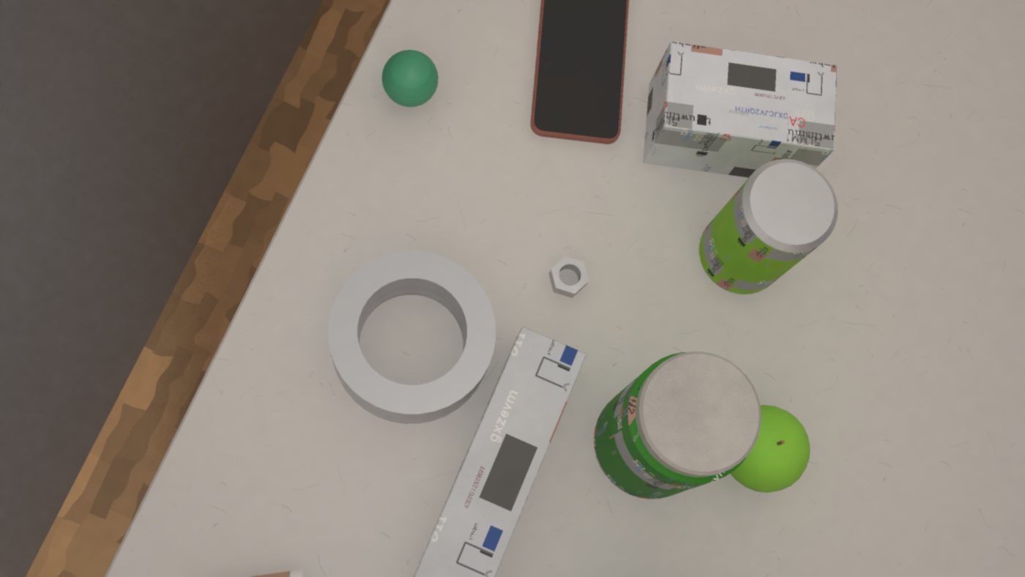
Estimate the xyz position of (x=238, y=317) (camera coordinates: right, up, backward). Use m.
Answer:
(-0.199, -0.021, -0.840)

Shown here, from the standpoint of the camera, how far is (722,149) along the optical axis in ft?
2.82

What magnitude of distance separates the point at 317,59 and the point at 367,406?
3.440ft

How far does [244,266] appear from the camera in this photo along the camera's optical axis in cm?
165.5

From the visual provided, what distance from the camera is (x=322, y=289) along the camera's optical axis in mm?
851

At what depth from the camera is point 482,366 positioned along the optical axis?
800 millimetres

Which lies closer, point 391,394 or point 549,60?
point 391,394

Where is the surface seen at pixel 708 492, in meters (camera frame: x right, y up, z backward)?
(0.142, -0.148, -0.843)

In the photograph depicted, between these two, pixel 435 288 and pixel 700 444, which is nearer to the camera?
pixel 700 444

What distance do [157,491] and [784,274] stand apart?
19.21 inches

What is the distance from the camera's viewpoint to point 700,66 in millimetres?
844

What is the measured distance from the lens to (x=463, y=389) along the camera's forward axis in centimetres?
79.5

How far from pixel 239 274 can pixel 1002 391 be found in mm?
1086

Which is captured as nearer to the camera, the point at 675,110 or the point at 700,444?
the point at 700,444

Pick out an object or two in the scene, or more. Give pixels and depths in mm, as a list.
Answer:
- can (768, 226): 768 mm
- ball (410, 78): 856 mm

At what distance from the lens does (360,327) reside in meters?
0.83

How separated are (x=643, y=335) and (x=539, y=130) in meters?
0.18

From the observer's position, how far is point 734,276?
845 millimetres
